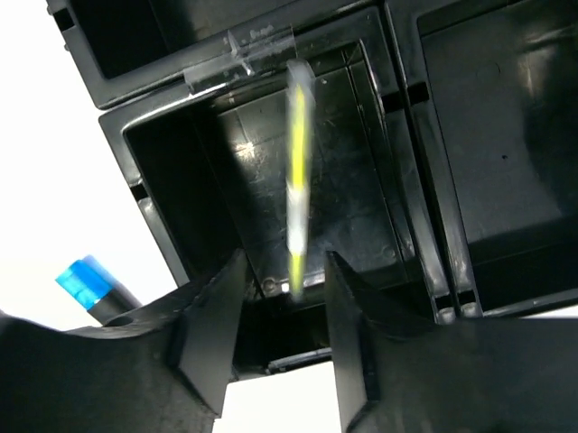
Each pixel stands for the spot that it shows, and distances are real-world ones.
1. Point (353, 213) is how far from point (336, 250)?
2.8 centimeters
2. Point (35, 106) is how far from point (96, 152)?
4.7 centimeters
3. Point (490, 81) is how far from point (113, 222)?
25.4 centimeters
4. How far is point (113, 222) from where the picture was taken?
24.6 centimeters
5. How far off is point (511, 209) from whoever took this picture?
21.5 centimeters
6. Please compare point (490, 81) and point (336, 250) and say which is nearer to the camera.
point (490, 81)
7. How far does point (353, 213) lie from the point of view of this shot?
22.5 centimeters
